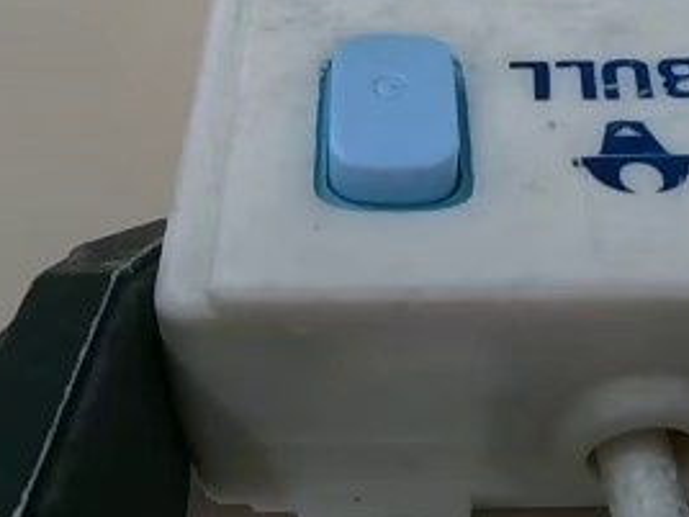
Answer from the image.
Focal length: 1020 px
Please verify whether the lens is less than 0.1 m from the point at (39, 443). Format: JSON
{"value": true}
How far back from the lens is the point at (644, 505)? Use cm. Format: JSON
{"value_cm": 7.7}
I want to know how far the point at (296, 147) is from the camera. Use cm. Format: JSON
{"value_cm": 8.1}
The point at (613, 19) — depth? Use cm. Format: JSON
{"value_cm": 9.1}
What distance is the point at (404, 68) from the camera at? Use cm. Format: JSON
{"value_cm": 8.2}
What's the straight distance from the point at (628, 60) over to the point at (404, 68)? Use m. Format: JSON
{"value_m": 0.021}
